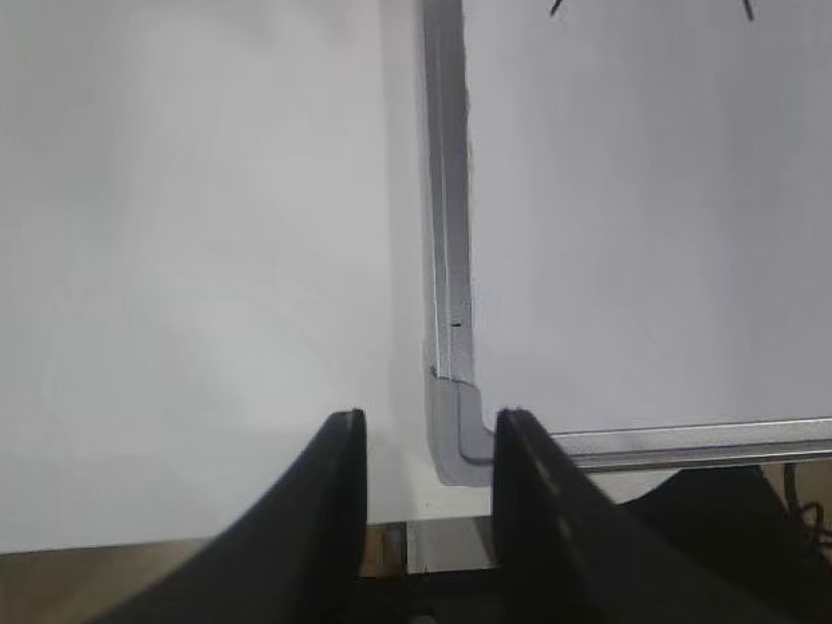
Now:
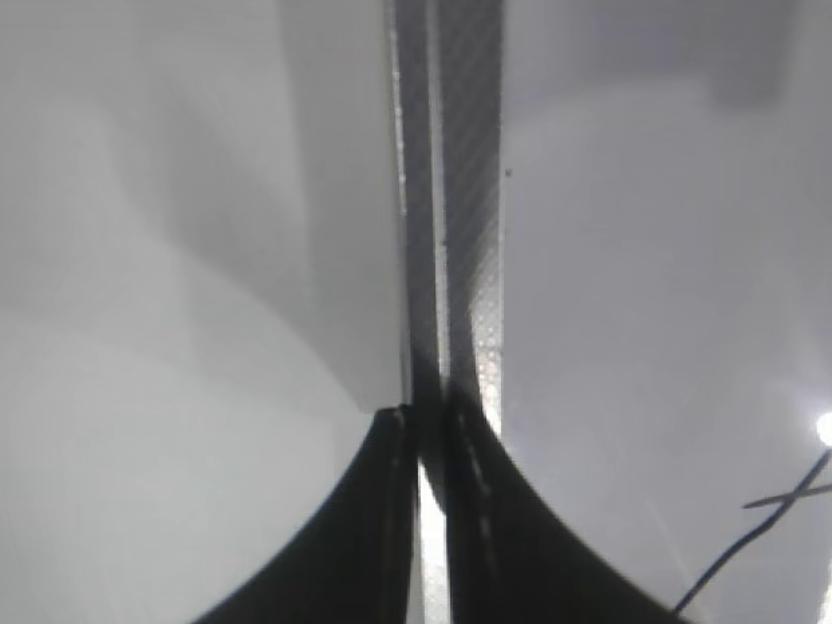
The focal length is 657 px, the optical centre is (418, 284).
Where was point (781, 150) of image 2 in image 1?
out of view
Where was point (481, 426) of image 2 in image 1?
on the gripper
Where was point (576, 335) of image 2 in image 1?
out of view
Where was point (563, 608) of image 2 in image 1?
on the gripper
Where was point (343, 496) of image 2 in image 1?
on the gripper
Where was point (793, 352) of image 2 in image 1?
out of view
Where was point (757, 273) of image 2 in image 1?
out of view
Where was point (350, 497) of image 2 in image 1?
on the gripper
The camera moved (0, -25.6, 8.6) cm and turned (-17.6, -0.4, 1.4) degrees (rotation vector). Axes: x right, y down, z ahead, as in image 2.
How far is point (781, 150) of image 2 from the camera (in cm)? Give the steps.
In image 1: out of view, so can't triangulate
Depth by eye ≈ 10.6 cm
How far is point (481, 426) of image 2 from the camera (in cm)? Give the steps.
In image 1: it moves with the camera, so can't triangulate
Depth by eye ≈ 10.7 cm
